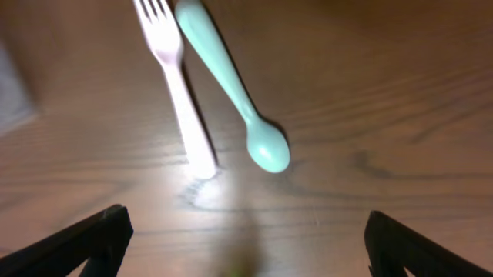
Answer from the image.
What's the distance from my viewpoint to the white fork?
About 183 millimetres.
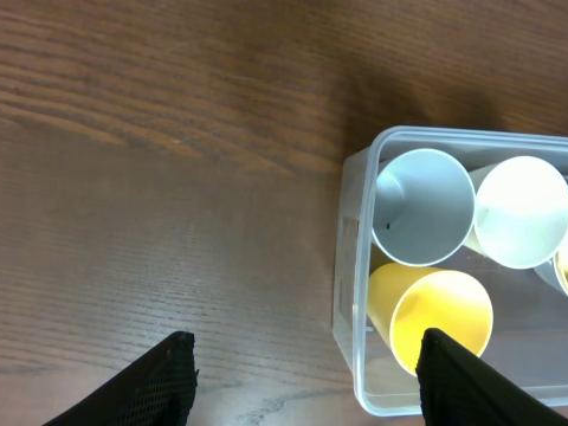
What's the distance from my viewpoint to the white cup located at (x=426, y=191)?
About 301 millimetres.
